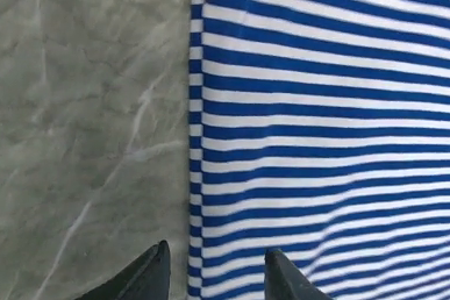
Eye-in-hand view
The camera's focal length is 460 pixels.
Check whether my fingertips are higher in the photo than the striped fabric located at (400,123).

no

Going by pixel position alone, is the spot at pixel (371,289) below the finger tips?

yes

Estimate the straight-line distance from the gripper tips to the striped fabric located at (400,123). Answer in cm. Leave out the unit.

14.9

